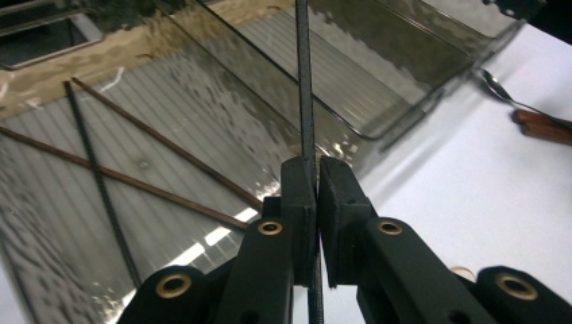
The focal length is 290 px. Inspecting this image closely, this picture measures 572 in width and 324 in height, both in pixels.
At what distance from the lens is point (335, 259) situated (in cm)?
8.0

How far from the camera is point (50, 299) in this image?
141mm

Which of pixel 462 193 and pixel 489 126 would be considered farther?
pixel 489 126

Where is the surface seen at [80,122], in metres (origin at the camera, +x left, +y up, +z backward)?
(0.181, 0.035, -0.255)

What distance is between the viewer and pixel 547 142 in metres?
0.317

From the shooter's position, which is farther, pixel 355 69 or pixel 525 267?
pixel 355 69

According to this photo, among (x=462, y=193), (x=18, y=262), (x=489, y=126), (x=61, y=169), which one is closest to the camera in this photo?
(x=18, y=262)

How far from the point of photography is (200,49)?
220 millimetres

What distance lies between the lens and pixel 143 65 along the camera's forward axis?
30.1 centimetres

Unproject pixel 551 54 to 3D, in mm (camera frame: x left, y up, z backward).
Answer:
(-373, 151, -410)

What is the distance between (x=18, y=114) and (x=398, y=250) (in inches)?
12.84

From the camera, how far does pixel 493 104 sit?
34.0 centimetres

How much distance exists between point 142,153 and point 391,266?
0.779 ft

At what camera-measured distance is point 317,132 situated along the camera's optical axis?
220 millimetres

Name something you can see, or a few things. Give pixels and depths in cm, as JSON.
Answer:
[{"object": "thin black chopstick", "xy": [304, 81], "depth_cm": 11.7}]

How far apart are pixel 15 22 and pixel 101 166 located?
126mm

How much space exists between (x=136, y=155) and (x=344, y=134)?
17.2 cm

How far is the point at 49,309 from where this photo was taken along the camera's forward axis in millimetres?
133
